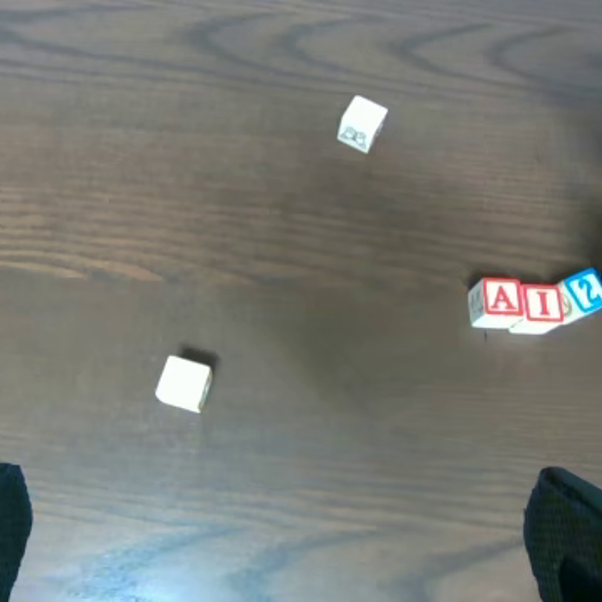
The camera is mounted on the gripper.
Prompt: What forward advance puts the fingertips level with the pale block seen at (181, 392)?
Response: Close to 24.1 cm.

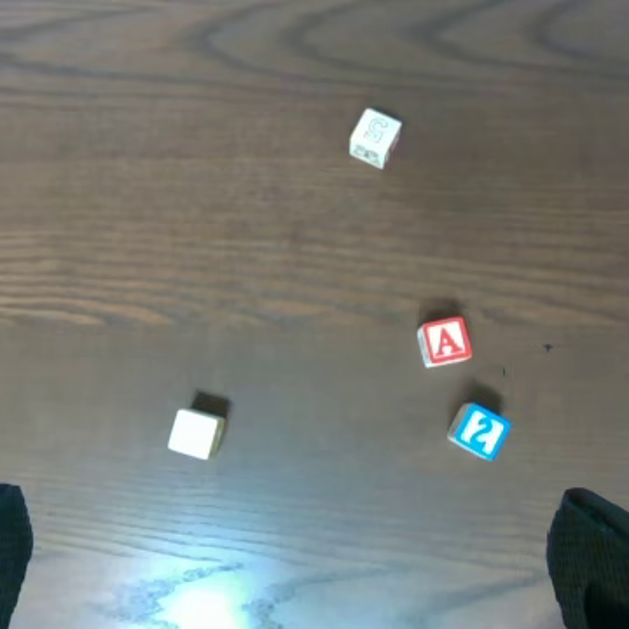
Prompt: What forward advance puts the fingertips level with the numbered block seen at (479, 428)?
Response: Close to 24.9 cm.

